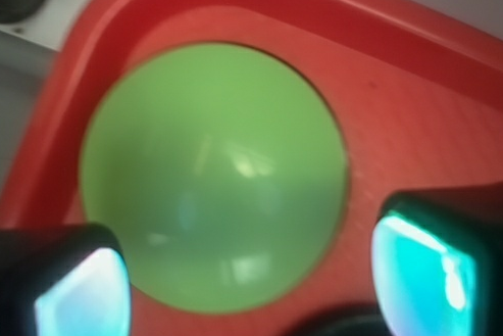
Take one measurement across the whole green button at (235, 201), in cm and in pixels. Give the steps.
Physical size ≈ 7.0 cm
Endpoints: (140, 66), (294, 286)
Size in pixels = √((294 − 140)² + (286 − 66)²) = 269 px
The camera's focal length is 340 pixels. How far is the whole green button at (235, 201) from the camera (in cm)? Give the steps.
Distance = focal length × physical size ÷ size in pixels = 340 × 7.0 ÷ 269 = 8.8 cm
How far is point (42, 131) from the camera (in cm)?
10.1
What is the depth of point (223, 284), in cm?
8.4
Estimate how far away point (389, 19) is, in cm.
11.5
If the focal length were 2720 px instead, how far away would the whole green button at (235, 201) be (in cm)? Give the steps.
Distance = focal length × physical size ÷ size in pixels = 2720 × 7.0 ÷ 269 = 70.8 cm
